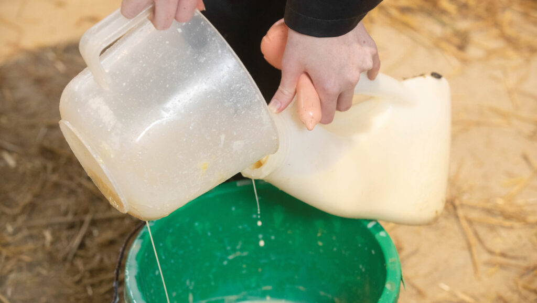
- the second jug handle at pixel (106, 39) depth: 91.9cm
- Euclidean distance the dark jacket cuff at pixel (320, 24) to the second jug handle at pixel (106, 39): 24.0cm
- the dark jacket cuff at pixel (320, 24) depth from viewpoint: 99.2cm
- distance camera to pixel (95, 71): 93.5cm
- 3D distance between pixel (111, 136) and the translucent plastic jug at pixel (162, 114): 6.0cm
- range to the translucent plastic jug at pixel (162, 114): 94.4cm
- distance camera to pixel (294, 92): 104.2cm
